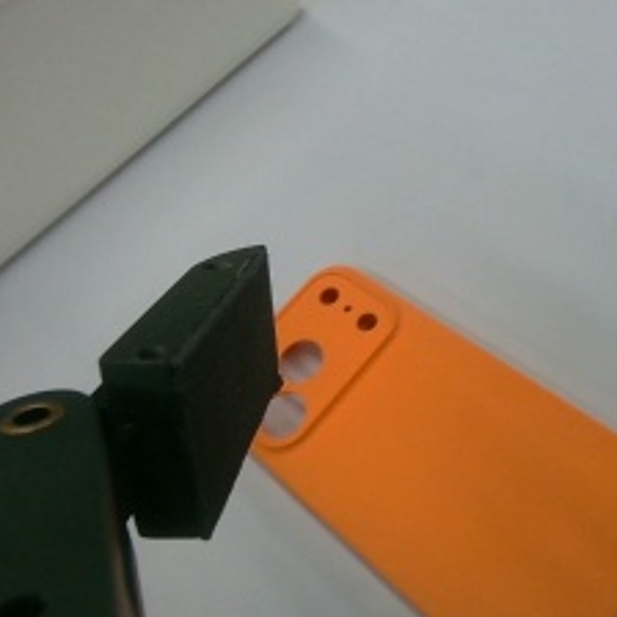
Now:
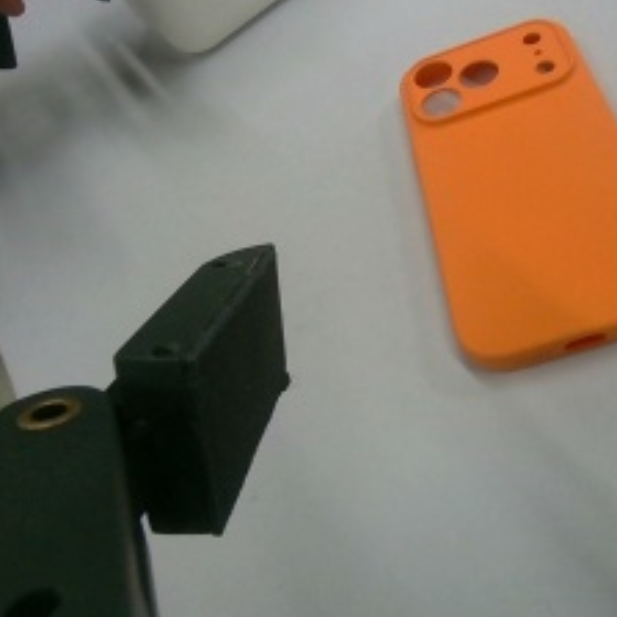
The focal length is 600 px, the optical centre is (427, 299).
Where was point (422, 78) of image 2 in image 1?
hidden
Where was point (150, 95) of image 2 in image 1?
out of view
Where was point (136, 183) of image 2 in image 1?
out of view
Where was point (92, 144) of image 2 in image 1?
out of view
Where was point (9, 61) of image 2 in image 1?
out of view
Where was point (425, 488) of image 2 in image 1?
out of view
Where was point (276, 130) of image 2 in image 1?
hidden
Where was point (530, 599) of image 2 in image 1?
out of view
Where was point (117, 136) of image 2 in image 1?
out of view
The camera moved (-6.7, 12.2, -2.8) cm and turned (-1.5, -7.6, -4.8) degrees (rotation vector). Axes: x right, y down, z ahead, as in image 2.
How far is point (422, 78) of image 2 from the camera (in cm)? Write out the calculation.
Same point in image 1: hidden, so can't triangulate
Depth ≈ 25.7 cm
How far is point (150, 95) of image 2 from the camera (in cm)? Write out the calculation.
Same point in image 1: out of view, so can't triangulate
Depth ≈ 33.3 cm
